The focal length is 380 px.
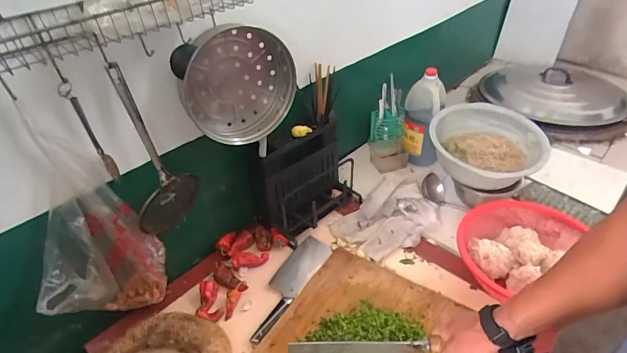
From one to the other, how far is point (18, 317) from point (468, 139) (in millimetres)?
1122

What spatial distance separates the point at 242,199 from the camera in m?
0.965

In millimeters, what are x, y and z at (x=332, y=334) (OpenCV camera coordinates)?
(36, 301, 722)

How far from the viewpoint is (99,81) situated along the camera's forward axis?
61.8cm

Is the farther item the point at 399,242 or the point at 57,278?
the point at 399,242

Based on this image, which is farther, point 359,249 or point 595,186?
point 595,186

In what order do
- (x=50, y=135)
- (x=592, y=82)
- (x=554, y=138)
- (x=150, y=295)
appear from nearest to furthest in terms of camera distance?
(x=50, y=135) < (x=150, y=295) < (x=554, y=138) < (x=592, y=82)

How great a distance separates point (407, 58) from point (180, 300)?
3.698ft

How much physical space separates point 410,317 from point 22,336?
76.9 cm

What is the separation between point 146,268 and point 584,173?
1215 mm

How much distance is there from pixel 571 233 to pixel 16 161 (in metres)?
1.141

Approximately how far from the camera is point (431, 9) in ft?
4.475

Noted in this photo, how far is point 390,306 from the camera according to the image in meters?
0.800

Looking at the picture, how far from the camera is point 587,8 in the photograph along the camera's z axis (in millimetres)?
1696

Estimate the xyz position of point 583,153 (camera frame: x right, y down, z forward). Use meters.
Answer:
(0.901, -0.078, 1.262)

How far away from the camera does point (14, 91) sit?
547mm

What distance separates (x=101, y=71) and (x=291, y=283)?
575 millimetres

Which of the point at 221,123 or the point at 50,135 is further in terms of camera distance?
the point at 221,123

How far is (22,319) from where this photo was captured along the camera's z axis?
725 millimetres

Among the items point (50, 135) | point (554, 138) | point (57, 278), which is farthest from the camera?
point (554, 138)

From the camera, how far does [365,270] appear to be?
892 millimetres

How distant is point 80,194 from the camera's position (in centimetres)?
67.2

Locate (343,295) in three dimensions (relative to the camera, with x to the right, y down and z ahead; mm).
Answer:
(67, 262, 833)
